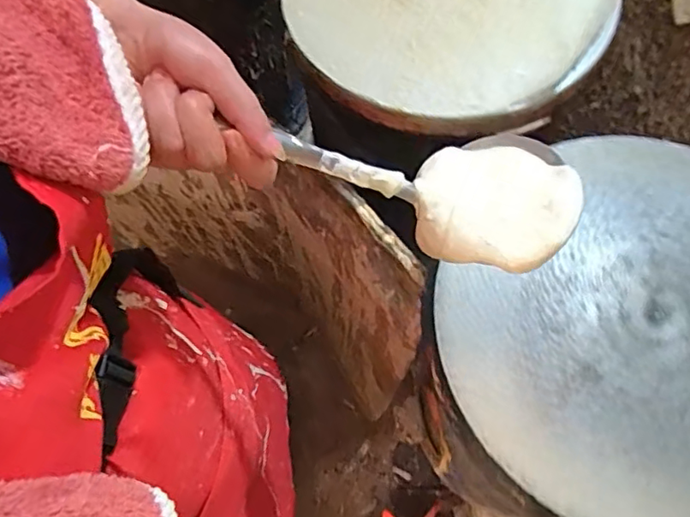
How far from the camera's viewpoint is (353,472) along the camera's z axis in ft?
4.249

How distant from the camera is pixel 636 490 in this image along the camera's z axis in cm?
44.9

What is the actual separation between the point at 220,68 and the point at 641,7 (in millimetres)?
767

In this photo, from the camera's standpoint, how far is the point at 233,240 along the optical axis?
124.8cm

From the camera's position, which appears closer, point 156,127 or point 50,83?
point 50,83

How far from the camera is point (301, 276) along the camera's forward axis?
1.238 m

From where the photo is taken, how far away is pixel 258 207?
1038mm

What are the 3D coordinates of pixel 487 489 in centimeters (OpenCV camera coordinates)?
(17.3, 28.2, 67.6)

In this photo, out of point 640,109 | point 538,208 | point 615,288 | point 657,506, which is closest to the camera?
point 538,208

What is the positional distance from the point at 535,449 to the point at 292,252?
767 millimetres

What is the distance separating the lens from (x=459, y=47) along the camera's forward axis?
2.065ft

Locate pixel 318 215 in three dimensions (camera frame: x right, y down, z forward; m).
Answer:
(-0.036, -0.057, 0.793)

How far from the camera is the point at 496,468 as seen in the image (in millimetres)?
469

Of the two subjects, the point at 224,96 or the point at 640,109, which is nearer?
the point at 224,96

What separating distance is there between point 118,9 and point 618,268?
0.450 m

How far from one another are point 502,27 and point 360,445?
97.7 centimetres

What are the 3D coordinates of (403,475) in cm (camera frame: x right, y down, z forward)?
(13.3, 49.8, 127.1)

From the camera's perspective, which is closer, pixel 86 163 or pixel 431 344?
pixel 86 163

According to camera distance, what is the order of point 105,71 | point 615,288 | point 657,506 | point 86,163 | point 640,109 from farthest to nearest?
point 640,109 → point 615,288 → point 657,506 → point 105,71 → point 86,163

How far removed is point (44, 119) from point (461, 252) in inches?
9.81

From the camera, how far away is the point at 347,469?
4.262 ft

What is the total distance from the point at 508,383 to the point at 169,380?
0.918ft

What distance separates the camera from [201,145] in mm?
298
